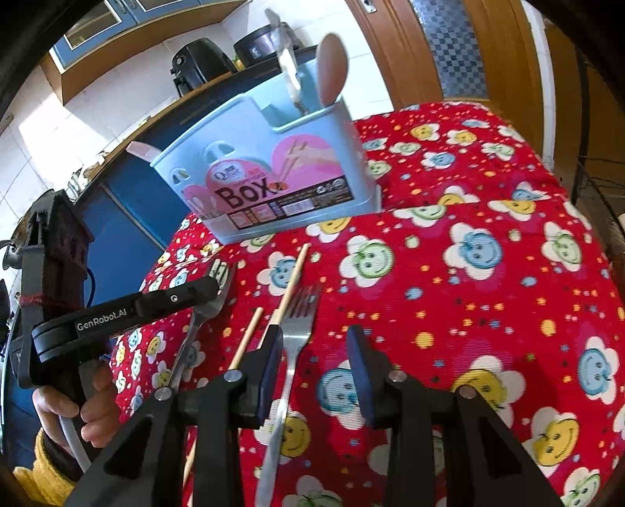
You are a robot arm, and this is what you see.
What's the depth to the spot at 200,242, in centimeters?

I'd say 33.4 cm.

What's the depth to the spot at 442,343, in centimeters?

I'd say 10.8 cm.

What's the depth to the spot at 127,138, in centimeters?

I'd say 41.5 cm.

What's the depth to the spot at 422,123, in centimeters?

I'd say 25.9 cm.

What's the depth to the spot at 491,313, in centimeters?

I'd say 10.2 cm.

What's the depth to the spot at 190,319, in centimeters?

I'd say 22.4 cm.

